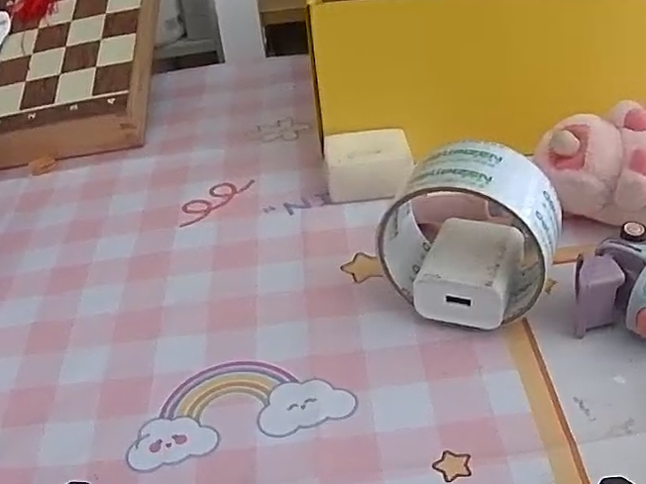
Where should a robot be, left or right of the pink plush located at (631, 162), to push it away from the side edge of the picture it's nearest?

Right.

Interpolating halfway from the pink plush toward the white socket block located at (472, 265), is the new point to the right or left of where you started?

Left.

Scanning upward from the bottom edge of the image, which of the white socket block located at (472, 265) or the white tape roll do you hit last?

The white tape roll.

